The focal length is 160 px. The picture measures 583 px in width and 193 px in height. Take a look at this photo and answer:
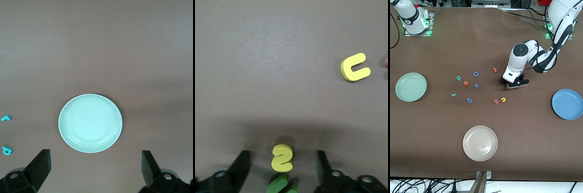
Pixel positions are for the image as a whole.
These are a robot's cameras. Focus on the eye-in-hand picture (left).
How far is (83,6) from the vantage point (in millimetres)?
430

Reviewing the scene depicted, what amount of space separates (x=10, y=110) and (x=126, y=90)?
0.370 meters

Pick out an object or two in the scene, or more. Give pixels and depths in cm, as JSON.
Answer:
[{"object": "green plate", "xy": [89, 122], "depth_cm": 50.7}]

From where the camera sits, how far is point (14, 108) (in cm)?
50.8

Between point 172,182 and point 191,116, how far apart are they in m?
0.480

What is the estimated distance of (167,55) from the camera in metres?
0.452

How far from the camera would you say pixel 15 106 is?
1.660 ft

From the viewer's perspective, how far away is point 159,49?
0.449 meters

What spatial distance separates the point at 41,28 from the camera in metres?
0.448

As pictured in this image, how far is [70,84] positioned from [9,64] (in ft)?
0.612

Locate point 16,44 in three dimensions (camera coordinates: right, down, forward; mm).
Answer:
(-228, -148, 461)

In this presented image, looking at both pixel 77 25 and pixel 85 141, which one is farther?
pixel 85 141

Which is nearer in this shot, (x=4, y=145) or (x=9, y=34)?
(x=9, y=34)

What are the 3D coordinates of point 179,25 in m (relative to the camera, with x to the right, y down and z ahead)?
(0.240, -0.205, 0.432)

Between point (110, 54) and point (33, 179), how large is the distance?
0.396 meters

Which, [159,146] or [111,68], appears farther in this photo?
[159,146]

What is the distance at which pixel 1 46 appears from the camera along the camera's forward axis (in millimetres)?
464

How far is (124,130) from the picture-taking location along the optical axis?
514 millimetres
